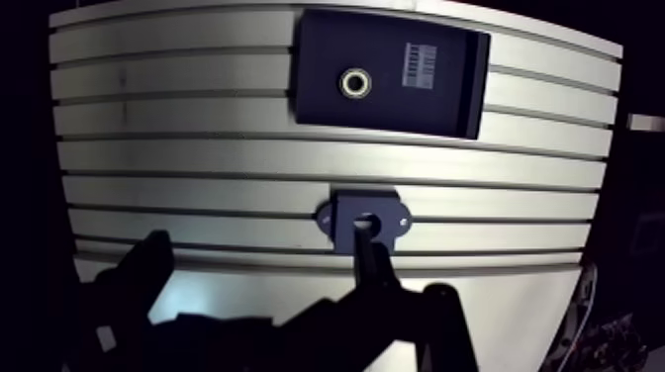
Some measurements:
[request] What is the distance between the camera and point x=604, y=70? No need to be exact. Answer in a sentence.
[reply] Seen from the camera, point x=604, y=70 lies at a depth of 407 millimeters.
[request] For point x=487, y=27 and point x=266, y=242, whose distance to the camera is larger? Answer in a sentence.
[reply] Depth comparison of point x=487, y=27 and point x=266, y=242: the farther is point x=266, y=242.
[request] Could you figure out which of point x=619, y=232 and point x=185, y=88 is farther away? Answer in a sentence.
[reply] Of point x=619, y=232 and point x=185, y=88, the camera is farther from point x=619, y=232.
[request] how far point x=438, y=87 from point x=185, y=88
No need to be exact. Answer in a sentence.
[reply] Point x=185, y=88 lies at a distance from point x=438, y=87 of about 295 millimeters.
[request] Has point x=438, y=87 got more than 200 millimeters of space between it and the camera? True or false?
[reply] true
